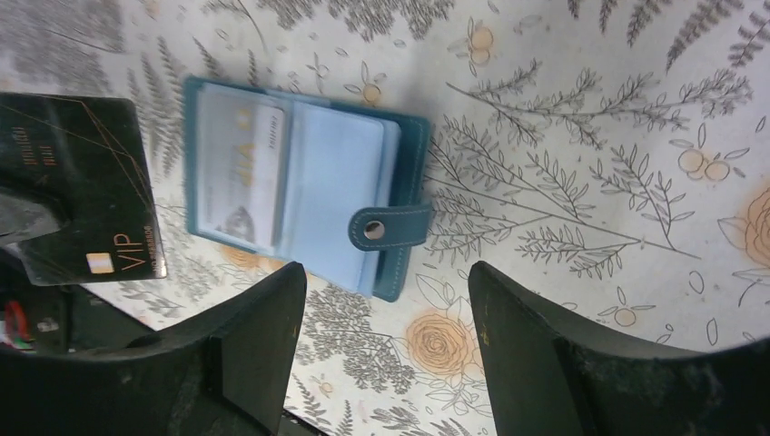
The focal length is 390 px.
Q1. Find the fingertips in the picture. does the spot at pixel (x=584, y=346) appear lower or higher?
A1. The spot at pixel (x=584, y=346) is lower in the picture.

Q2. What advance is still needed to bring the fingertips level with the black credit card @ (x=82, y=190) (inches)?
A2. The approach depth from the fingertips to the black credit card @ (x=82, y=190) is about 1.1 inches.

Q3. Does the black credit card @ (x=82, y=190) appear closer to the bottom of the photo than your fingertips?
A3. No.

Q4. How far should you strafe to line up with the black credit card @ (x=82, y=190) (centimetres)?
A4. Seen from the wrist camera, the black credit card @ (x=82, y=190) is offset from the fingertips by 12.3 centimetres to the left.

